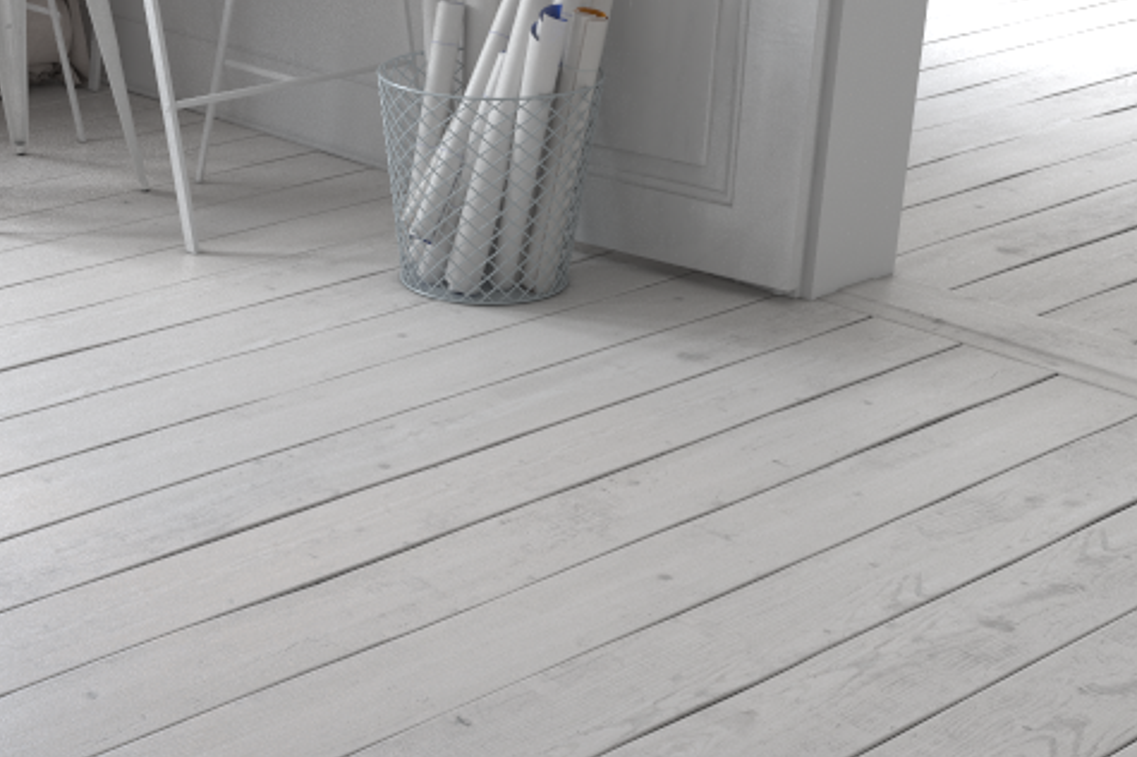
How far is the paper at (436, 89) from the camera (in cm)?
359.1
